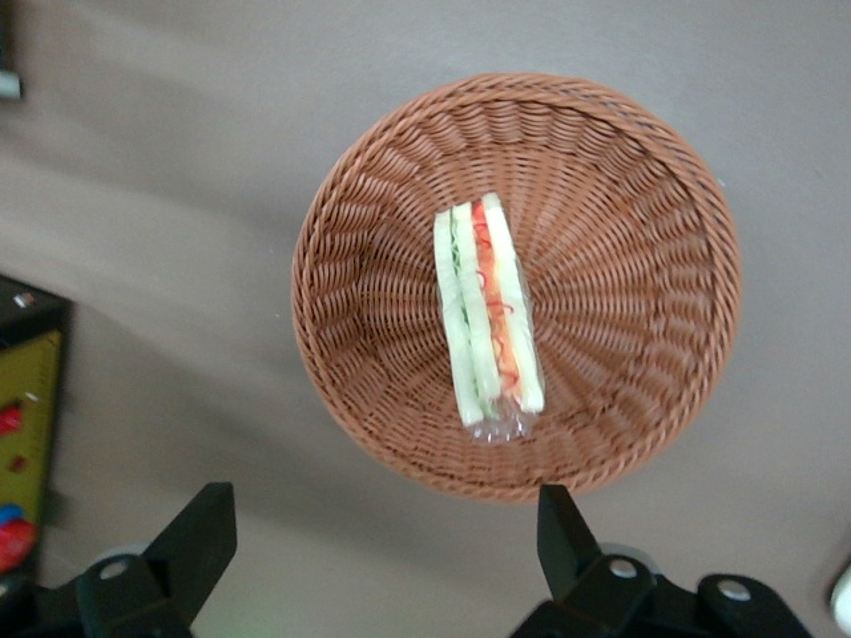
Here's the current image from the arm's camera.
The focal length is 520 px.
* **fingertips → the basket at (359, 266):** 24.7 centimetres
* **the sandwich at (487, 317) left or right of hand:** right
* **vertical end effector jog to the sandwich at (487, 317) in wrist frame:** 3.4 centimetres up
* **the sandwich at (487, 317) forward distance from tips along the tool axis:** 14.4 centimetres
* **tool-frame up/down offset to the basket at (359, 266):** 5.9 centimetres up
